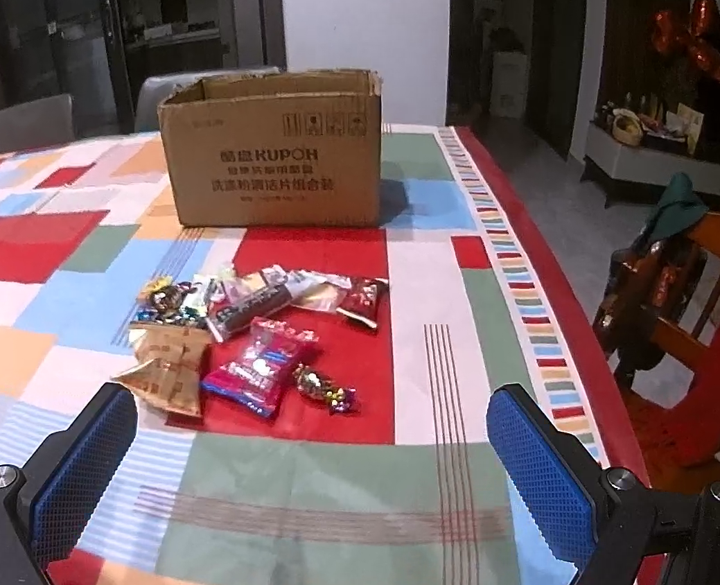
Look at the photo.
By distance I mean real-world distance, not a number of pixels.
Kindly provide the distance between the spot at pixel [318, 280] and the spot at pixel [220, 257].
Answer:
Approx. 126 millimeters
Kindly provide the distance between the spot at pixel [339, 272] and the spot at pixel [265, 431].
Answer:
Approx. 185 millimeters
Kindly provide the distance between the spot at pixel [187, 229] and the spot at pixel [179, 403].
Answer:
Approx. 269 millimeters
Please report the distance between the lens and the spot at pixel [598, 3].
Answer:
Approx. 1818 millimeters
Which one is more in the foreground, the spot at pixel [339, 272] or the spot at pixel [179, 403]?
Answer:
The spot at pixel [179, 403]
